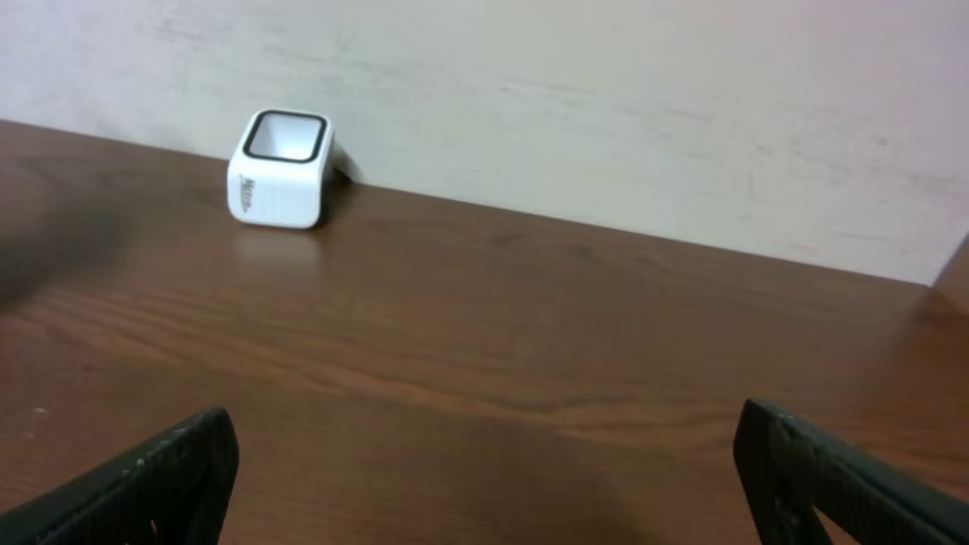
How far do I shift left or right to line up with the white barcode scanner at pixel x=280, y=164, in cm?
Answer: 18.9 cm left.
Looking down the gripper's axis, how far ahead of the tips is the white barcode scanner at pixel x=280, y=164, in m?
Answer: Approximately 0.384 m.
